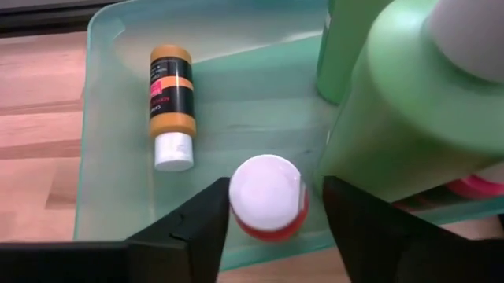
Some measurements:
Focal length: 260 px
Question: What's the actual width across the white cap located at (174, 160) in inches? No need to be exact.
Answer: 1 inch

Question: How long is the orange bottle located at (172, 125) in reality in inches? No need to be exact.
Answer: 4 inches

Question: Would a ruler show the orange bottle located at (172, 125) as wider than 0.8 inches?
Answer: yes

